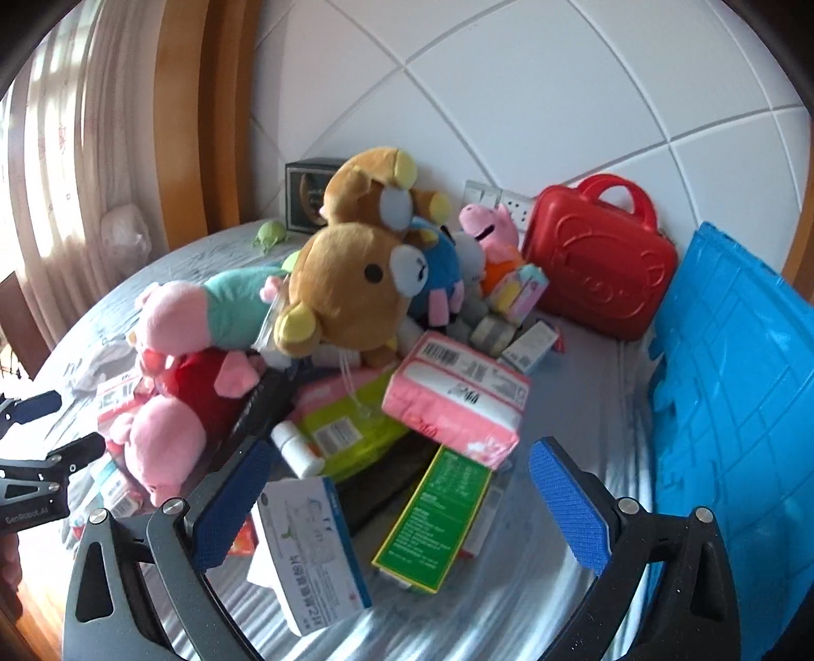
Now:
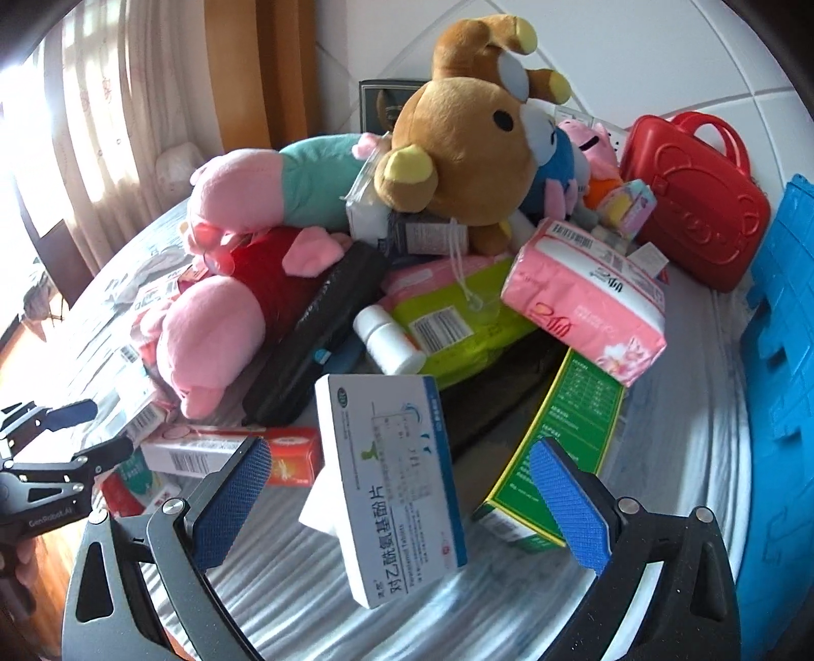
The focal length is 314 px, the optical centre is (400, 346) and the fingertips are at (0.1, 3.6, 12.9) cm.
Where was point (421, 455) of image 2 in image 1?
[324, 533]
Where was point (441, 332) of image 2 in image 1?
[337, 439]
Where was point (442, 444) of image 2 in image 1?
[340, 523]
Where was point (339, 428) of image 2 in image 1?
[264, 519]
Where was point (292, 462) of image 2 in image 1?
[237, 539]
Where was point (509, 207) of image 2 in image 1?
[385, 337]
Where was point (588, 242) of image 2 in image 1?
[454, 357]
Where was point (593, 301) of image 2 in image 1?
[451, 412]
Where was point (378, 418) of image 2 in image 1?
[290, 510]
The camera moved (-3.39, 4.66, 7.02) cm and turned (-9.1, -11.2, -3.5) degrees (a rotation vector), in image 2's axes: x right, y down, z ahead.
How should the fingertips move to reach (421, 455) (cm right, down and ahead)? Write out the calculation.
Same point in image 1: (324, 533)
Lens distortion: too large to triangulate
Depth ≈ 16.5 cm
Right of the camera ≈ 1.2 cm
Down from the camera ≈ 6.0 cm
From the fingertips = (right, down, depth) − fingertips = (1.2, 6.0, 16.5) − (0.1, 3.6, 12.9) = (1.1, 2.4, 3.6) cm
Between the fingers? no
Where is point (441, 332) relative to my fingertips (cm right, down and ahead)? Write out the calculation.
Same point in image 1: (337, 439)
Lens distortion: too large to triangulate
Depth ≈ 21.6 cm
Right of the camera = (x − centre x) × depth / focal length = (441 − 400) × 21.6 / 314 = 2.8 cm
Down from the camera = (y − centre y) × depth / focal length = (332 − 346) × 21.6 / 314 = -1.0 cm
From the fingertips = (right, down, depth) − fingertips = (2.8, -1.0, 21.6) − (0.1, 3.6, 12.9) = (2.7, -4.6, 8.7) cm
Between the fingers? no
